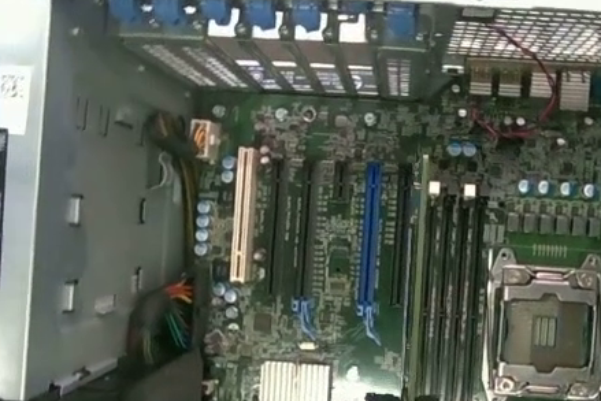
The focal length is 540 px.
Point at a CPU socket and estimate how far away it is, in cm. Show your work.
Pixel: (545, 349)
Edge pixels: (543, 396), (548, 267)
Size in pixels = √((548 − 543)² + (396 − 267)²) = 129 px
Physical size ≈ 8.3 cm
Distance = focal length × physical size ÷ size in pixels = 540 × 8.3 ÷ 129 = 34.7 cm
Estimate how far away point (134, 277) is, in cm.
29.5
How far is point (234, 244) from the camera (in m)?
0.341
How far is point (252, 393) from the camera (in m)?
0.354
